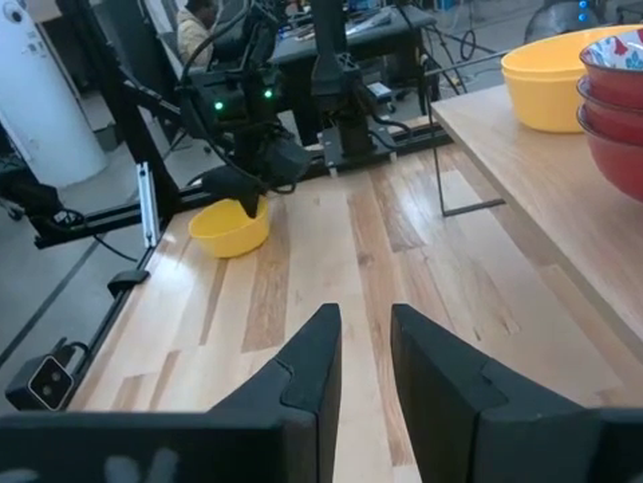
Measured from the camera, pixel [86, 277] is 2.56 meters away.
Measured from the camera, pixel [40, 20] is 3.58 meters away.
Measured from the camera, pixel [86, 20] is 0.65 meters away.
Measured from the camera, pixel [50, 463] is 0.04 meters away.
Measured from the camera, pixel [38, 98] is 3.45 meters away.
